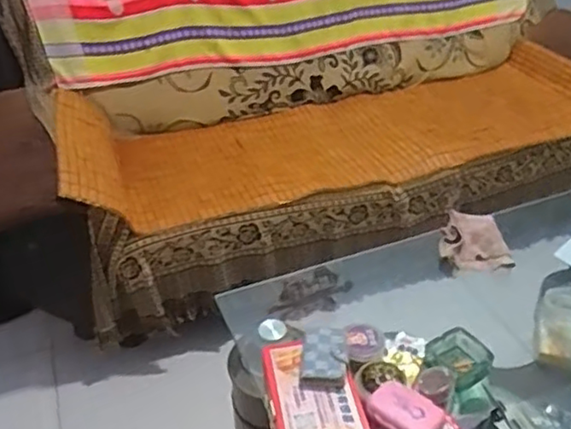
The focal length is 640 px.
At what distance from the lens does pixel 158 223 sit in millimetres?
1567

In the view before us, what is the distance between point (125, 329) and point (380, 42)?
1184mm

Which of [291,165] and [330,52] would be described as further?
[330,52]

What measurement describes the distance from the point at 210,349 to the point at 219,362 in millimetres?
43

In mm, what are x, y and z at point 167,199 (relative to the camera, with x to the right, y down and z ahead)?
(-301, -40, 1636)

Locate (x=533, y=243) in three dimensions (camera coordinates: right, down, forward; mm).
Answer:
(765, 89, 1948)

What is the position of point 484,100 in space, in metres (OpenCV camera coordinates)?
(0.648, -0.372, 2.037)

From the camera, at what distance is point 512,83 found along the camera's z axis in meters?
2.10

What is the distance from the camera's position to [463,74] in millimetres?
2166

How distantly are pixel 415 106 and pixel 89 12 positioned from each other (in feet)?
3.33

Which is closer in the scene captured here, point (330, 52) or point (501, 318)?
point (501, 318)

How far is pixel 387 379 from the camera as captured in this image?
101.1 centimetres

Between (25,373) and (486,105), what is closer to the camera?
(25,373)

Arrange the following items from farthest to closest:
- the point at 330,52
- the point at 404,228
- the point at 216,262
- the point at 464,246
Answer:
1. the point at 330,52
2. the point at 404,228
3. the point at 216,262
4. the point at 464,246

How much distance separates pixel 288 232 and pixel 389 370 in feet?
2.19

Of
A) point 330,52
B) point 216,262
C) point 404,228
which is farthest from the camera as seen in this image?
point 330,52

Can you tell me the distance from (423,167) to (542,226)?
17.86 inches

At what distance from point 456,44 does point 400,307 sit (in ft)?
3.04

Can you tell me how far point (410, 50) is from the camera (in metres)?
2.09

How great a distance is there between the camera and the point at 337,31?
198.5 centimetres

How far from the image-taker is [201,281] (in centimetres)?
162.3

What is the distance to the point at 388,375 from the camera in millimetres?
1021

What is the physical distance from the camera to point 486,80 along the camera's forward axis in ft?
7.06
